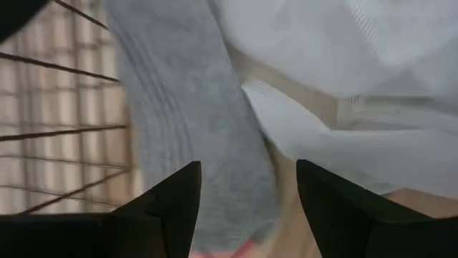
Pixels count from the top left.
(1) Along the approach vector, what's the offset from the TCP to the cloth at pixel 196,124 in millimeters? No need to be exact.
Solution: 36 mm
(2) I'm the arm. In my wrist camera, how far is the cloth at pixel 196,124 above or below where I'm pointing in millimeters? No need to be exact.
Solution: 12 mm up
